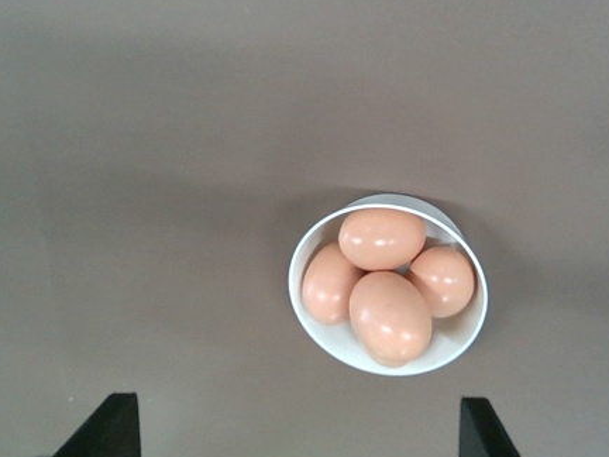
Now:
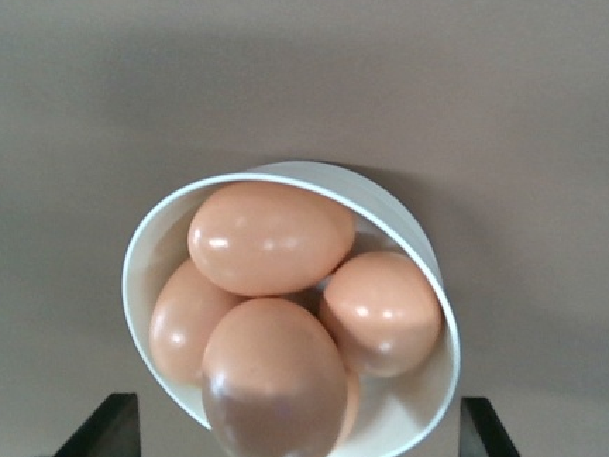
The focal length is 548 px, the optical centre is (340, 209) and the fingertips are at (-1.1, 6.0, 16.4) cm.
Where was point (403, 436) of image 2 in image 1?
[449, 352]
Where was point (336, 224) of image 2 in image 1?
[418, 231]
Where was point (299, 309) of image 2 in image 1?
[401, 277]
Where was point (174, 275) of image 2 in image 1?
[314, 261]
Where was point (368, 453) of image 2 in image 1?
[427, 364]
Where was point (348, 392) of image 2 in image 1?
[428, 323]
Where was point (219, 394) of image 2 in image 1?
[365, 320]
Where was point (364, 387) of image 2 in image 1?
[431, 323]
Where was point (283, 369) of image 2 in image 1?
[399, 307]
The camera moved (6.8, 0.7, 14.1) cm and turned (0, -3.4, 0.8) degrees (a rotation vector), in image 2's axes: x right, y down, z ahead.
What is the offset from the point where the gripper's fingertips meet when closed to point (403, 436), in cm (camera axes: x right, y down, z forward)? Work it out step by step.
Same point in image 1: (449, 352)
Lens distortion: small
Without the rotation = (449, 352) rotated by (0, 3.4, -0.8) degrees = (485, 352)
Shift in y = 352 - 436 = -84 px
Pixels from centre = 352 - 209 = 143 px
Depth = (focal length · move down - pixels from centre · move ahead) / shift = (548 · 0.7 - 143 · 14.1) / (-84) = (383.6 - 2016.3) / (-84) = -1632.7 / (-84) = 19.4 cm
Right of the camera = (x - centre x) · depth / focal length = (403 - 340) · 19.4 / 548 = 2.2 cm
Down from the camera = (y - centre y) · depth / focal length = (436 - 209) · 19.4 / 548 = 8.0 cm
Offset = (right, down, depth) - fingertips = (2.2, 8.0, 19.4) - (-1.1, 6.0, 16.4) = (3.3, 2.0, 3.0) cm
Would the fingertips close on that exact spot? no
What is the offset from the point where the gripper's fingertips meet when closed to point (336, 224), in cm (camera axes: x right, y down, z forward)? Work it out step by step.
Same point in image 1: (418, 231)
Lens distortion: small
Without the rotation = (418, 231) rotated by (0, 3.4, -0.8) degrees = (452, 230)
Shift in x = 452 - 336 = 116 px
Pixels from centre = 452 - 340 = 112 px
Depth = (focal length · move right - pixels from centre · move ahead) / shift = (548 · 6.8 - 112 · 14.1) / 116 = (3726.4 - 1579.2) / 116 = 2147.2 / 116 = 18.5 cm
Right of the camera = (x - centre x) · depth / focal length = (336 - 340) · 18.5 / 548 = -0.1 cm
Down from the camera = (y - centre y) · depth / focal length = (224 - 209) · 18.5 / 548 = 0.5 cm
Offset = (right, down, depth) - fingertips = (-0.1, 0.5, 18.5) - (-1.1, 6.0, 16.4) = (1.0, -5.5, 2.1) cm
Would the fingertips close on that exact spot? no
